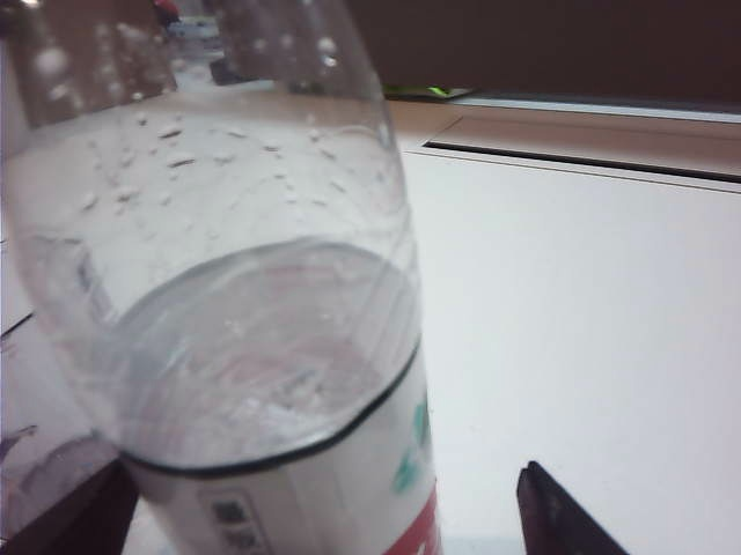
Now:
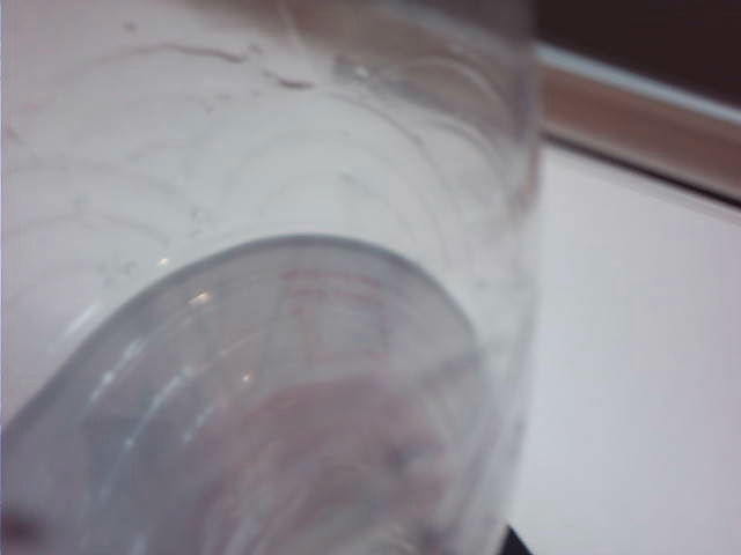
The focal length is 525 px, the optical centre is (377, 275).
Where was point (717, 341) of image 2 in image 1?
out of view
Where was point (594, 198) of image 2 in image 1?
[674, 208]
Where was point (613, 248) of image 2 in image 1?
[696, 245]
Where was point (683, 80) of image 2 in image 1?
out of view
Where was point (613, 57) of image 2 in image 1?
[685, 97]
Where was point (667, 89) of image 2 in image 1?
out of view
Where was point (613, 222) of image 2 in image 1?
[695, 225]
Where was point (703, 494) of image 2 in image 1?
out of view
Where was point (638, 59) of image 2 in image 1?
[712, 93]
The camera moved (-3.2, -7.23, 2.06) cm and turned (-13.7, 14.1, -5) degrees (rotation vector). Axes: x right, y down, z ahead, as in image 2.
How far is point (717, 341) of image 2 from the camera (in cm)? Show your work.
In image 1: out of view, so can't triangulate
Estimated depth: about 30.1 cm
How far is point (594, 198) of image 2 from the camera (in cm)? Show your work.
In image 1: (674, 208)
Lens distortion: small
With the camera's turn undone = (674, 208) rotated by (13.7, -14.1, 5) degrees = (541, 108)
Parallax in y = 108 - 198 = -90 px
Pixels from centre = 108 - 275 = -167 px
Depth = (focal length * move down - pixels from centre * move ahead) / parallax = (525 * (-7.23) - (-167) * 2.06) / (-90) = (-3795.75 - (-344.02)) / (-90) = -3451.73 / (-90) = 38.4 cm
